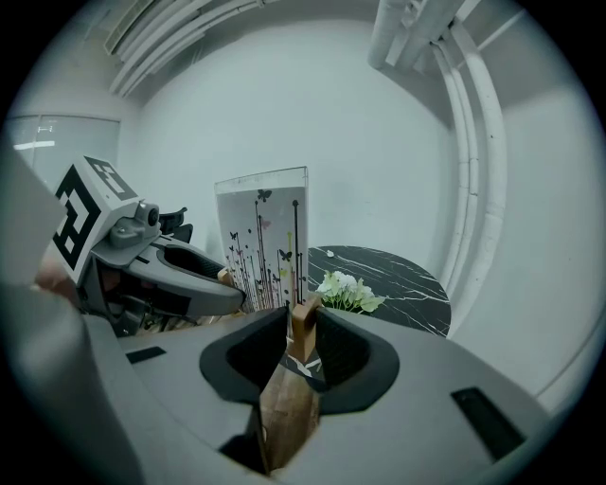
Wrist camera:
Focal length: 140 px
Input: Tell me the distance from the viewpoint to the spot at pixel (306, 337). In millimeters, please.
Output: Looking through the camera, the spot at pixel (306, 337) is about 107 mm away.
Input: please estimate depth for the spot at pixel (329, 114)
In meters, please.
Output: The camera is separated from the spot at pixel (329, 114) by 0.686 m.
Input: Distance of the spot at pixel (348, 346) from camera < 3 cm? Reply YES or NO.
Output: NO
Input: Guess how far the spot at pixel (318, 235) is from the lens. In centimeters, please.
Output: The spot at pixel (318, 235) is at a depth of 92.9 cm.
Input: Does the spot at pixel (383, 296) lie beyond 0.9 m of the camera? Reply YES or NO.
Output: NO
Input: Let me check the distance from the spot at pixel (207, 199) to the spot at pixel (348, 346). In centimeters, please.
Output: Measured in 3D, the distance from the spot at pixel (207, 199) to the spot at pixel (348, 346) is 126.5 cm.
